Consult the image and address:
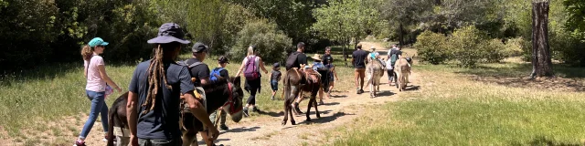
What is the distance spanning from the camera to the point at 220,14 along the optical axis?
90.6 feet

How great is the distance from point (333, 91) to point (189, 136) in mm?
10843

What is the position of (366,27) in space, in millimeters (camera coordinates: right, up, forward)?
(6040, 3668, 33906)

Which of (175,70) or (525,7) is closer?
(175,70)

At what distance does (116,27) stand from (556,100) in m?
20.2

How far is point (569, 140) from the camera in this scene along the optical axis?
714 cm

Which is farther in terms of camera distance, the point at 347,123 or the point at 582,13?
the point at 582,13

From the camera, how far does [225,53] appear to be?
28.8m

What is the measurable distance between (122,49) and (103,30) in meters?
1.63

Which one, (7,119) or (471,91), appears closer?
(7,119)

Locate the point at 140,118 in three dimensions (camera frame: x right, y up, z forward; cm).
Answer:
(-118, -35, 324)

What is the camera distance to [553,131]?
7.71 m

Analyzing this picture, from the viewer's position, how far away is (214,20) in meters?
27.2

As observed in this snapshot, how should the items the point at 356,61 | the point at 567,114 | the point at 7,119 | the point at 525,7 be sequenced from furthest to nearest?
1. the point at 525,7
2. the point at 356,61
3. the point at 567,114
4. the point at 7,119

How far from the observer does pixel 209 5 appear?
2694 centimetres

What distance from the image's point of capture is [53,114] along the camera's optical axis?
8.68 metres

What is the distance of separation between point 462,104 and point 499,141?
4.24m

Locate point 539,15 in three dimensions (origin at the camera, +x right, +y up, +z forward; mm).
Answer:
(11529, 2706, 19500)

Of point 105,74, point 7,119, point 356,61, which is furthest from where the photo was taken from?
point 356,61

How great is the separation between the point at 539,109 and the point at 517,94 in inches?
133

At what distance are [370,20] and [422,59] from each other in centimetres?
503

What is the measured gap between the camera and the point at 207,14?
26.9 meters

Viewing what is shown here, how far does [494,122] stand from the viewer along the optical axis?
8.51 metres
